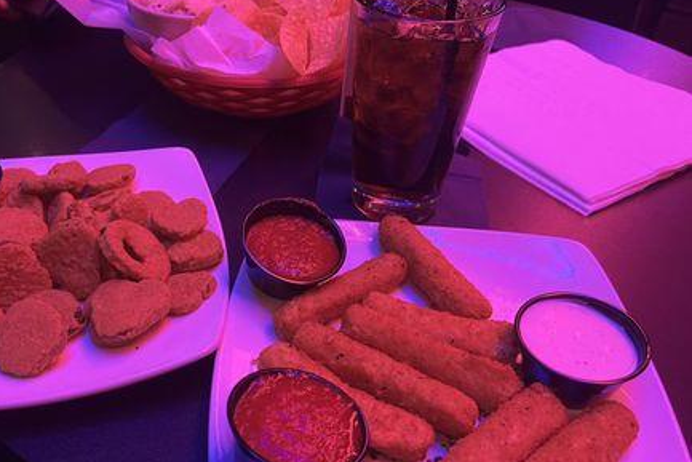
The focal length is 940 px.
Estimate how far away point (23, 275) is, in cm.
46.6
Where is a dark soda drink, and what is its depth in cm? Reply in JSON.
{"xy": [413, 87], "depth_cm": 49.7}
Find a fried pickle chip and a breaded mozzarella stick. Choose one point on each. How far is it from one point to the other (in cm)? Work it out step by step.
Fried pickle chip: pixel (127, 310), depth ≈ 44.5 cm
Breaded mozzarella stick: pixel (389, 379), depth ≈ 43.5 cm
Offset across the image ≈ 12.7 cm
Depth offset = 44.5 - 43.5 = 1.0 cm
Straight-line distance = √(offset across the image² + depth offset²) = √(12.7² + 1.0²) = 12.7 cm
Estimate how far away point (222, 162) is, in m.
0.588
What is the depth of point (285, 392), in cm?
40.6
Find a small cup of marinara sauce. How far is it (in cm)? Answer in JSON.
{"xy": [293, 435], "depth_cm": 39.1}
